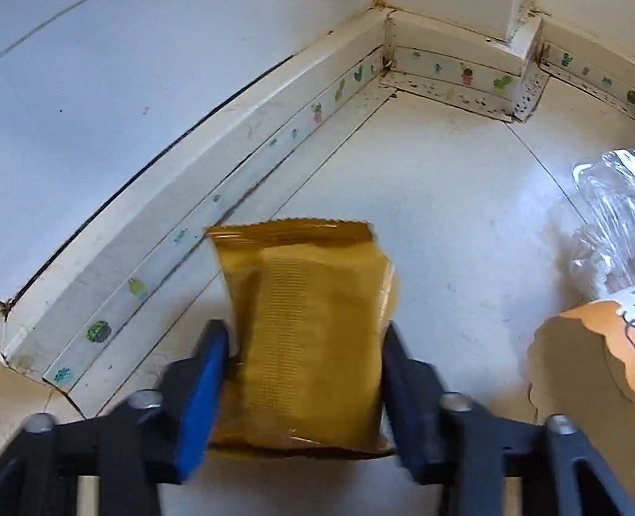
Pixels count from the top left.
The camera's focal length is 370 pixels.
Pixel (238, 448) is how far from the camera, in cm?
around 9.5 centimetres

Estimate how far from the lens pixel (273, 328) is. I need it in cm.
around 9.5 centimetres

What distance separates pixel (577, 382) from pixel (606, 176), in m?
around 0.108 metres

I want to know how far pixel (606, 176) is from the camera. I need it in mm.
around 132 millimetres

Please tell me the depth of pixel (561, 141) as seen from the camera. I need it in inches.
around 7.2 inches

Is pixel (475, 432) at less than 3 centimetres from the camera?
no

